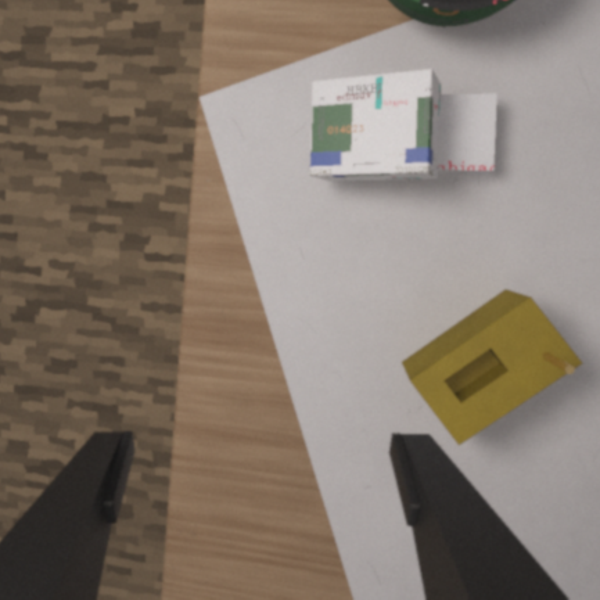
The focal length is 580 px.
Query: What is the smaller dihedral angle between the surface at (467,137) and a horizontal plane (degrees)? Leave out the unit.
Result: 0
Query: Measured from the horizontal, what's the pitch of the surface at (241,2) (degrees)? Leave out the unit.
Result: 0
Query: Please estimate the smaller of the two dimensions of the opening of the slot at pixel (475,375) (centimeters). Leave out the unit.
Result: 1.6
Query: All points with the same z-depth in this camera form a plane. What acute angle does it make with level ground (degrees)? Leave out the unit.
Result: 8
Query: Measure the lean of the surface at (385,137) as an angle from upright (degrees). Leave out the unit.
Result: 73
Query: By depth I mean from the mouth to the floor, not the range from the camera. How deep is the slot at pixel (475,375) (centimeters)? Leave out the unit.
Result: 2.0
